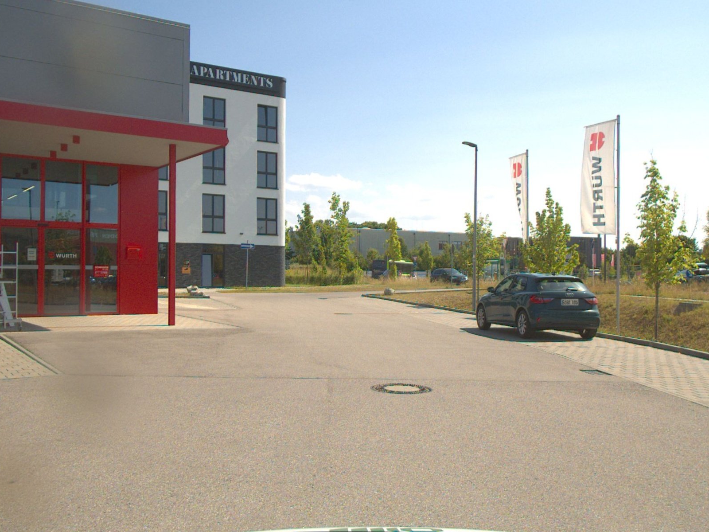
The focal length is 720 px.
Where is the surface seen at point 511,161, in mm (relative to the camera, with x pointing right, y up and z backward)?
(7376, 4695, -33767)

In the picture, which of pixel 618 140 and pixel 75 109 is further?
pixel 618 140

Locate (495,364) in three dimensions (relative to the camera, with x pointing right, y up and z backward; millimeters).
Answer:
(2207, -1467, -11206)

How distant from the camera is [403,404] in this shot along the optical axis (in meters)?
7.91

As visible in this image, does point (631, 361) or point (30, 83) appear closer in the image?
point (631, 361)

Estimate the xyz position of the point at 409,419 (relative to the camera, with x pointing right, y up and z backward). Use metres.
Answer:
(0.55, -1.46, -7.15)

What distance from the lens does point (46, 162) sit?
18.7 meters

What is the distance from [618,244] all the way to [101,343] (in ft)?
61.6

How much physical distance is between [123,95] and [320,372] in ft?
29.6

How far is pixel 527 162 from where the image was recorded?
32341mm

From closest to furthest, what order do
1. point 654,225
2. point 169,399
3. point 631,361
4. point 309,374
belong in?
point 169,399
point 309,374
point 631,361
point 654,225

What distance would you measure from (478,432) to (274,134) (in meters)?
46.9

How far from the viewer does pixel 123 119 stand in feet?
50.0

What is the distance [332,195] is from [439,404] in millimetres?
48528

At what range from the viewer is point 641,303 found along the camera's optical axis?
27798 millimetres

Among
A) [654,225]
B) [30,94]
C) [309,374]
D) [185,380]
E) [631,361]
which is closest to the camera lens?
[185,380]

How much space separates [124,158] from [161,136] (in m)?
3.35

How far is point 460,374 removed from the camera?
1010 cm

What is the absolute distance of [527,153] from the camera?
3233 cm

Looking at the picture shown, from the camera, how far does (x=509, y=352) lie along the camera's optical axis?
501 inches

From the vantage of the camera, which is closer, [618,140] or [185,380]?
[185,380]

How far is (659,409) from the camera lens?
7.81 m

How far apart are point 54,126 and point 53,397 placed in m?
8.10
